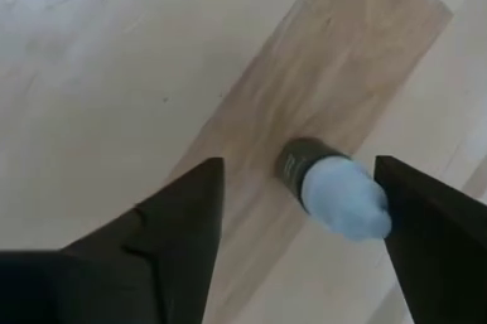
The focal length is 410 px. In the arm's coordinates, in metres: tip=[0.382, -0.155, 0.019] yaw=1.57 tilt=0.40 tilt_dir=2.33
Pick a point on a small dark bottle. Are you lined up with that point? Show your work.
Small dark bottle: at (332, 194)
Going straight down, the gripper lands at: (303, 177)
Gap right in the image ≈ 0.003 m
Gap up in the image ≈ -0.002 m
Image right, in the arm's axes = (cos(yaw), sin(yaw)) = (cos(1.57), sin(1.57)) = (0.001, 1.000)
Image up, in the arm's axes = (-sin(yaw), cos(yaw)) = (-1.000, 0.001)
Move = gap right × image right + gap up × image up = 0.003 × (0.001, 1.000) + (-0.002) × (-1.000, 0.001) = (0.002, 0.003) m
Target = tip + move = (0.382, -0.155) + (0.002, 0.003) = (0.384, -0.152) m
Distance to move = √(0.002² + 0.003²) = 0.004 m
Lined up (within 0.02 m)? 0.004 < 0.02, so yes
